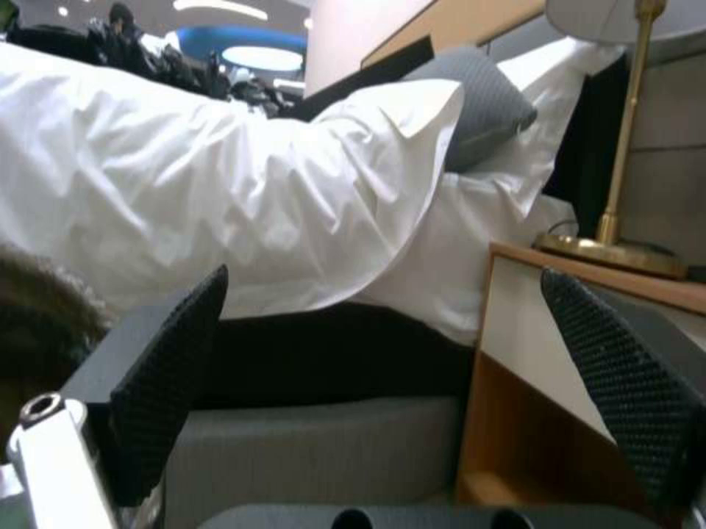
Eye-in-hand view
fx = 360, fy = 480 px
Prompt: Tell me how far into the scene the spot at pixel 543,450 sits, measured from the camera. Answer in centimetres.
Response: 68.7 centimeters.

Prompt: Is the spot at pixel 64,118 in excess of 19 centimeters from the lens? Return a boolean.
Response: True

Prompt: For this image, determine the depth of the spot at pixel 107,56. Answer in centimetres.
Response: 87.5 centimeters.

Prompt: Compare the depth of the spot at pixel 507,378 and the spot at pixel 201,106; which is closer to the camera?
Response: The spot at pixel 201,106.

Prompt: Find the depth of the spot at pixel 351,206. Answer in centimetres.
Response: 49.9 centimeters.

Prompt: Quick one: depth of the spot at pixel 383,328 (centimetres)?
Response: 61.9 centimeters.

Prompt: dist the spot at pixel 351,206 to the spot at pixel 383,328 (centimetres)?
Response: 19.6 centimeters.

